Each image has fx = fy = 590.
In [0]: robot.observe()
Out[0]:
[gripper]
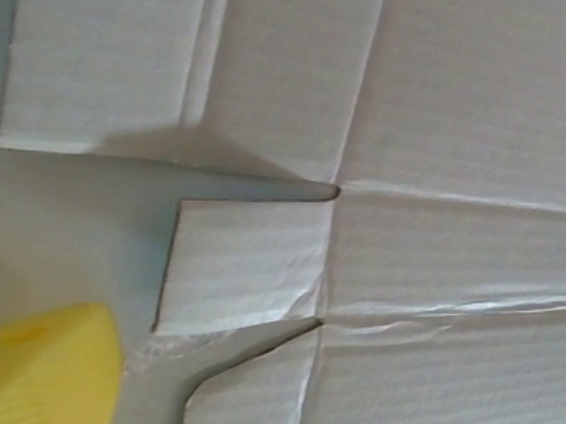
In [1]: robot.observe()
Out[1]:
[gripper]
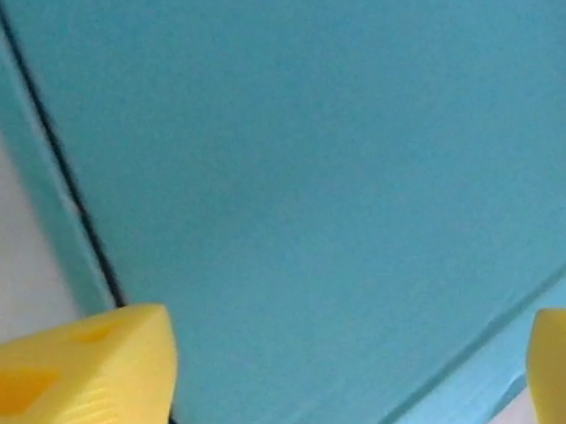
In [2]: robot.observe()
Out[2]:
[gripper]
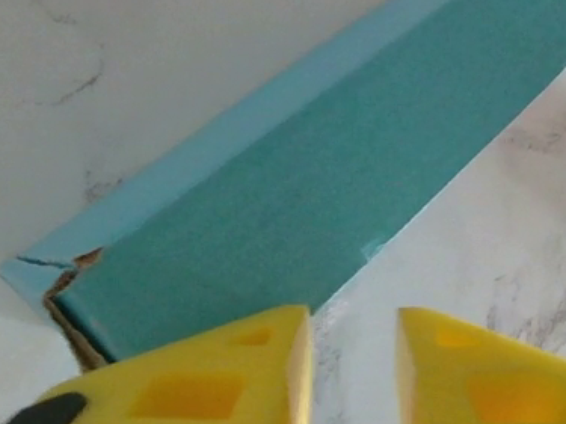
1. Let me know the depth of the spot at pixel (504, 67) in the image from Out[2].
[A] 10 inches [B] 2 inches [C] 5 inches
[C] 5 inches
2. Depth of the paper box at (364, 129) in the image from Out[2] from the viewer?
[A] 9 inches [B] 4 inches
[B] 4 inches
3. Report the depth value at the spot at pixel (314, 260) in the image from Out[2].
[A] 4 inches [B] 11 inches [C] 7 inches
[A] 4 inches
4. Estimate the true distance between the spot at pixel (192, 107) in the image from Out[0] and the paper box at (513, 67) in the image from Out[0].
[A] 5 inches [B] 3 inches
[B] 3 inches
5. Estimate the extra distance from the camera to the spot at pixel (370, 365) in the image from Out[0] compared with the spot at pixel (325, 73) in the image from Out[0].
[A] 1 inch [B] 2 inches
[A] 1 inch
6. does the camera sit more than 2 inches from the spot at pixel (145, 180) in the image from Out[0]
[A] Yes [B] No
[A] Yes
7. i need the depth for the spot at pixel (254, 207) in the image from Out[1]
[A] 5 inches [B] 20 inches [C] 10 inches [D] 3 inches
[A] 5 inches
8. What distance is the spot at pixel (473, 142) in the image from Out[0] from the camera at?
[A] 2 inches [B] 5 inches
[B] 5 inches
